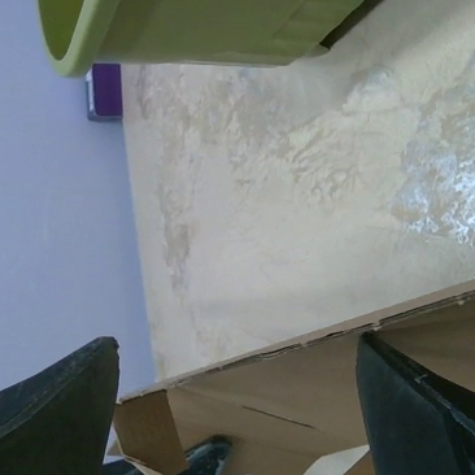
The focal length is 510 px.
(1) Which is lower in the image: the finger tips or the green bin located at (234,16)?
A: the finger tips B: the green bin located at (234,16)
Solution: A
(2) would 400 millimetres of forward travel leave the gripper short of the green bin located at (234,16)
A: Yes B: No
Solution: B
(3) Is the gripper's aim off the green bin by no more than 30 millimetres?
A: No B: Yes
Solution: B
